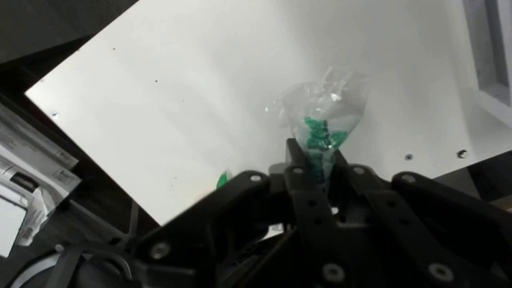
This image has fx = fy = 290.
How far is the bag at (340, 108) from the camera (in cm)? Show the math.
True size ≈ 4.3 cm
Edge pixels: (297, 142), (364, 90)
Size in pixels = √((364 − 297)² + (142 − 90)²) = 85 px
Distance from the camera = focal length × true size ÷ size in pixels = 290 × 4.3 ÷ 85 = 14.7 cm
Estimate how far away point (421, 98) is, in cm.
26.7
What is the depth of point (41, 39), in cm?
107.9
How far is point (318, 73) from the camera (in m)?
0.263
